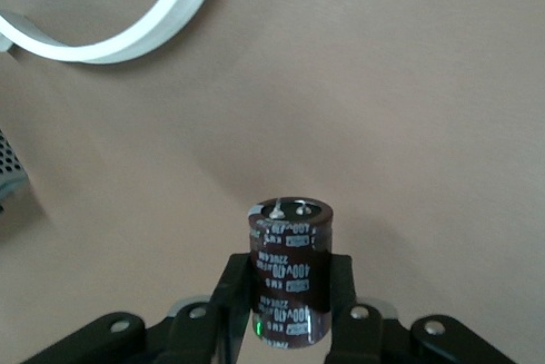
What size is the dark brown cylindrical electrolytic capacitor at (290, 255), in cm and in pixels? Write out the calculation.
Real size ≈ 5.2 cm
Endpoints: (290, 197), (290, 347)
Size in the image = 347 - 197 = 150 px
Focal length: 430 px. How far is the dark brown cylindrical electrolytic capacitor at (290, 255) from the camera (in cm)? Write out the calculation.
Depth = focal length × real size / size in the image = 430 × 5.2 / 150 = 14.9 cm
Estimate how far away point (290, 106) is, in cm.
22.4
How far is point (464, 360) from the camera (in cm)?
9.7
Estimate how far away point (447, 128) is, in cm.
20.8
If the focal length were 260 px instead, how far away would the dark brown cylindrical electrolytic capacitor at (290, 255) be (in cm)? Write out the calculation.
Depth = focal length × real size / size in the image = 260 × 5.2 / 150 = 9.0 cm
